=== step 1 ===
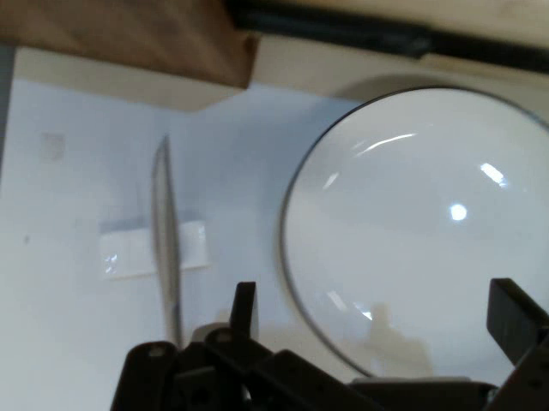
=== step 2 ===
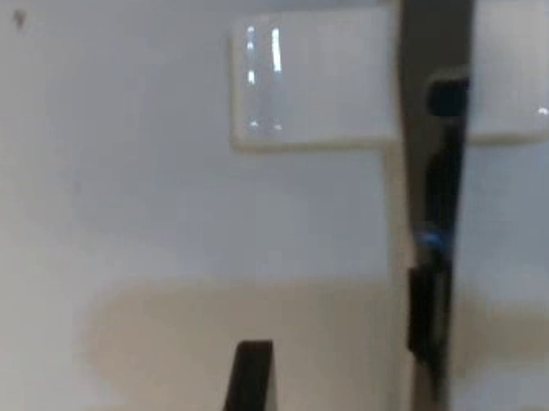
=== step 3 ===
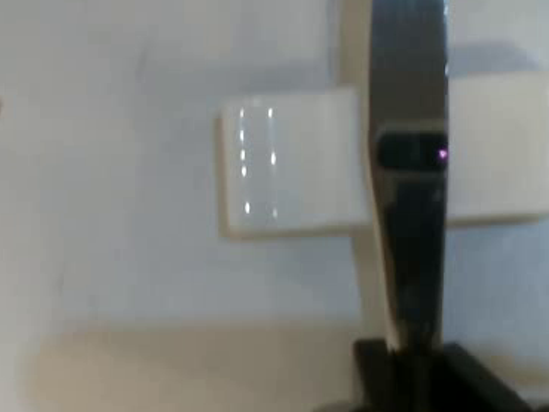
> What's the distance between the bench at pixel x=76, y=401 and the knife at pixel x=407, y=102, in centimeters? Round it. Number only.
11
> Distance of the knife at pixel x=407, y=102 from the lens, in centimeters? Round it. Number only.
17
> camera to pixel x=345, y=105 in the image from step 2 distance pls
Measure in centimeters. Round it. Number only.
24
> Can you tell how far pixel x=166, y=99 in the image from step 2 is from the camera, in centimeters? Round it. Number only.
25
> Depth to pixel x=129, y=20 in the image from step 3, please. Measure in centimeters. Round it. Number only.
22
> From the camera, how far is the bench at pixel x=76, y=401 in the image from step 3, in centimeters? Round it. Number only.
22
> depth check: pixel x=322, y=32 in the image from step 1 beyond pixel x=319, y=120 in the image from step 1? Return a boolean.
False
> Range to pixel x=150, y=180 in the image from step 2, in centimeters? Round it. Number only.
25
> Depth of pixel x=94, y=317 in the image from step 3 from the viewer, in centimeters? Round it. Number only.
22
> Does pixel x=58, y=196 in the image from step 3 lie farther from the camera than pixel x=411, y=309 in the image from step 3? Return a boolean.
True
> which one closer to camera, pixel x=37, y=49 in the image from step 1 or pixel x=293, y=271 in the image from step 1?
pixel x=293, y=271 in the image from step 1
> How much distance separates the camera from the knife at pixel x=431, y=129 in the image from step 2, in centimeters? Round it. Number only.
23
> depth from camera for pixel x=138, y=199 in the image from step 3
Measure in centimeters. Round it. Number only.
22
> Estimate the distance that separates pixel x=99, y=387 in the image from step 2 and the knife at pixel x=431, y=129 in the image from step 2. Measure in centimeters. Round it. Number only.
11
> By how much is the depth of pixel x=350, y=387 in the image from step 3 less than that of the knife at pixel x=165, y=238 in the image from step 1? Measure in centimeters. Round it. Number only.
15
